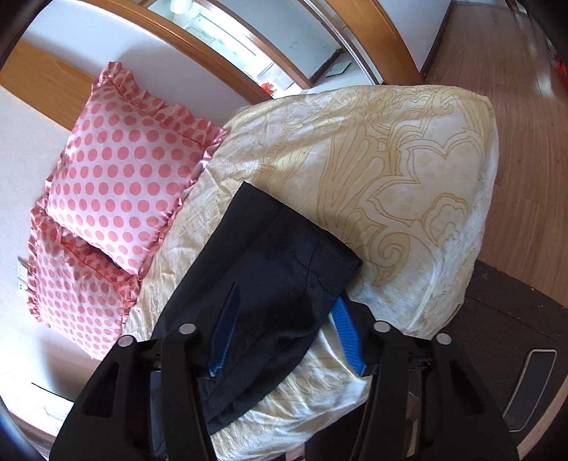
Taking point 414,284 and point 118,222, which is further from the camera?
point 118,222

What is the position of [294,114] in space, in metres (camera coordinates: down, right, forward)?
(-0.144, 0.013, 0.244)

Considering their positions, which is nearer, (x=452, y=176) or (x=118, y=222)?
(x=452, y=176)

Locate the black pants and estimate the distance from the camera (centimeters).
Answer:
(280, 269), 13.8 centimeters

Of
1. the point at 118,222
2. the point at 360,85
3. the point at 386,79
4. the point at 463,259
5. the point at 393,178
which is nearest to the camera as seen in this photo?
the point at 463,259

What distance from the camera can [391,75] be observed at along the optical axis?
1.15 meters

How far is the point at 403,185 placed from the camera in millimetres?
118

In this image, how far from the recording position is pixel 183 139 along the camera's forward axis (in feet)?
1.38

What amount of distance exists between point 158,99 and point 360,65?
4.590 ft

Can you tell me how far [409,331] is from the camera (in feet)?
0.31

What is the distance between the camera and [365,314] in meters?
0.09

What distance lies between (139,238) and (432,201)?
1.733 ft

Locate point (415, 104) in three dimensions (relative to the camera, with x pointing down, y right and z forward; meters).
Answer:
(-0.101, 0.105, 0.130)

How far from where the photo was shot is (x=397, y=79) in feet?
3.78

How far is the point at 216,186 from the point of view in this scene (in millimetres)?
313

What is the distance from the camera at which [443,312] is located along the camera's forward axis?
8.7cm

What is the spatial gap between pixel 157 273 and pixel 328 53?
309.9 cm

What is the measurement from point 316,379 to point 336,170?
146mm
